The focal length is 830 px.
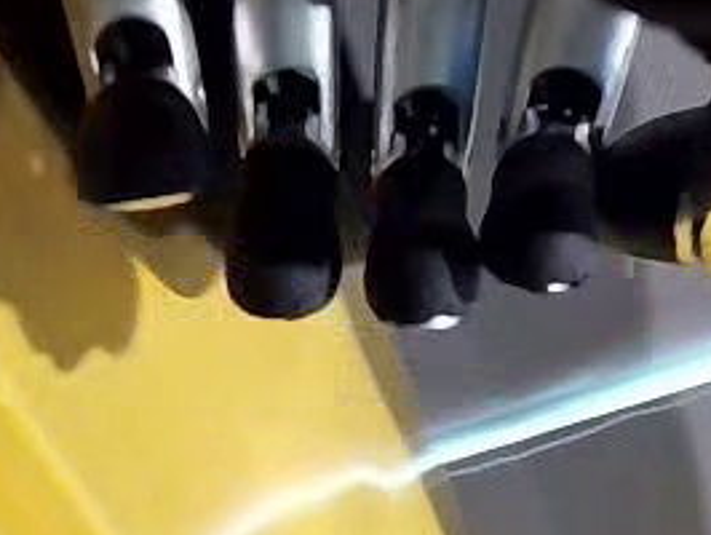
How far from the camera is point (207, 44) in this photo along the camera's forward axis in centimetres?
11.2

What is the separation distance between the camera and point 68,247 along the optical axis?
4.20 inches

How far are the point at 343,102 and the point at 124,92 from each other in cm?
3.7

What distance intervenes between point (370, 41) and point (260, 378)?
3.03 inches

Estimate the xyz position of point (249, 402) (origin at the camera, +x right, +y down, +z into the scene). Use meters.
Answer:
(-0.021, 0.027, 0.162)

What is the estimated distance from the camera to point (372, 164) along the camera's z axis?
0.403 feet

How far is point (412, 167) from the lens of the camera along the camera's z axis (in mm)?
115

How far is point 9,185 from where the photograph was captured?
0.10m

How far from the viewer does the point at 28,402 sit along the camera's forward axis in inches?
3.42

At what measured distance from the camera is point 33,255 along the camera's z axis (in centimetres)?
9.8

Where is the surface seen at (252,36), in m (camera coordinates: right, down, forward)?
(-0.012, -0.027, 0.105)

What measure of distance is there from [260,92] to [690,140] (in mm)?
52

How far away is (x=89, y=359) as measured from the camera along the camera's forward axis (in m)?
0.10

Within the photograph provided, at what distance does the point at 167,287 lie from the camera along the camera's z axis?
13.7cm

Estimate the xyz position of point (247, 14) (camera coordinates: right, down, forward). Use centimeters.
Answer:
(-1.2, -2.9, 10.3)
